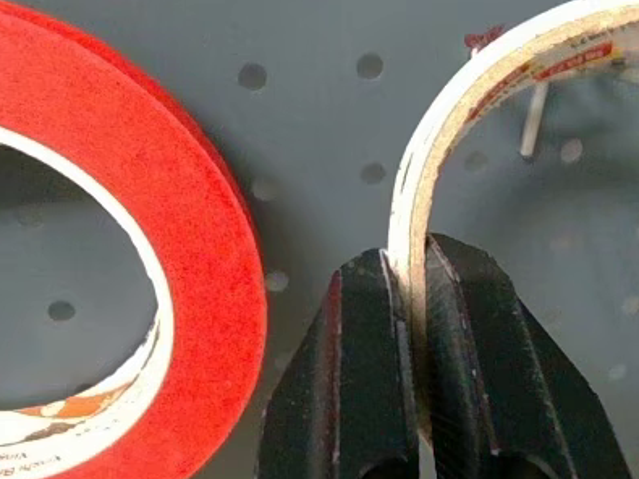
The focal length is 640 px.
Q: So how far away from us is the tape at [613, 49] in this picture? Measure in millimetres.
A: 101
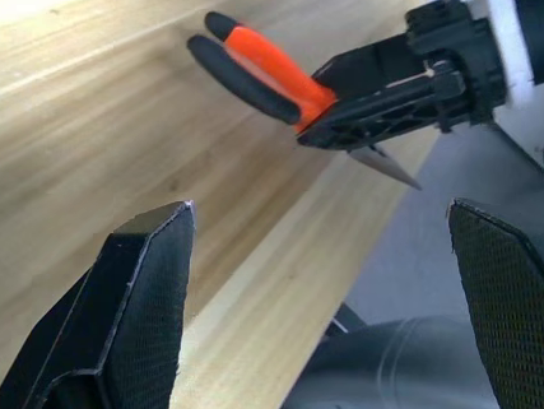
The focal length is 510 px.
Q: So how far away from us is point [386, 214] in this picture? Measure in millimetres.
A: 327
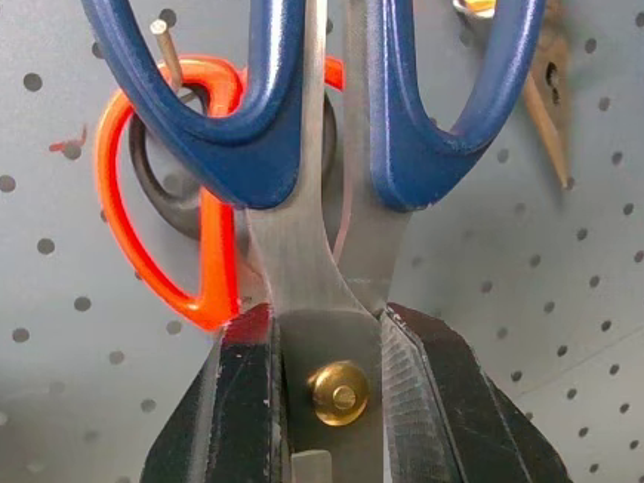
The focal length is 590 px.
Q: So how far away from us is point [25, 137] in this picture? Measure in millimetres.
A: 193
